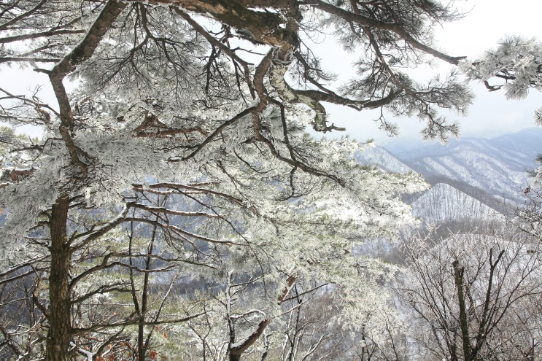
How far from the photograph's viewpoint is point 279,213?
4090mm

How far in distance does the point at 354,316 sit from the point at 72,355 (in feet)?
15.0

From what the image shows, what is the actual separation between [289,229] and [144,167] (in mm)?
2312

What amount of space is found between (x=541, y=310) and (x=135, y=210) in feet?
25.8

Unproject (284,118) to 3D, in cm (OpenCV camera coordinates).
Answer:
(10, -47, 210)

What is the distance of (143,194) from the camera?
11.8ft

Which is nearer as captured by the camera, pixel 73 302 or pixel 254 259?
pixel 73 302

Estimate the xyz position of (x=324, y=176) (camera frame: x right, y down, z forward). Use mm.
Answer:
(526, -43, 2703)

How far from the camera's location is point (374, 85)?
3439 millimetres

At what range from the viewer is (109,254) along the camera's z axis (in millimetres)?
2889

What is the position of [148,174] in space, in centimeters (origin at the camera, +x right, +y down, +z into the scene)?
(-99, -5, 223)

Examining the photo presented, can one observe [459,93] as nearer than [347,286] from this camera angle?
Yes

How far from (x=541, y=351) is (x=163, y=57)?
823 centimetres

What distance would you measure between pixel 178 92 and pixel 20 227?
1599 millimetres

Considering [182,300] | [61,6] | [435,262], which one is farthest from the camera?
[182,300]

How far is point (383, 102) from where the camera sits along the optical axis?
8.08 feet

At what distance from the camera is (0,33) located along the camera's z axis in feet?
10.9

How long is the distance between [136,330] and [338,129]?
19.0 feet

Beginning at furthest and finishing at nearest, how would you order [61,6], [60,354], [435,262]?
[435,262] → [61,6] → [60,354]

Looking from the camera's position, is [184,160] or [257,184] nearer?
[184,160]

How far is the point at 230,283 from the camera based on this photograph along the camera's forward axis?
181 inches

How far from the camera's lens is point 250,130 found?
237cm

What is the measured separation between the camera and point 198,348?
297 inches
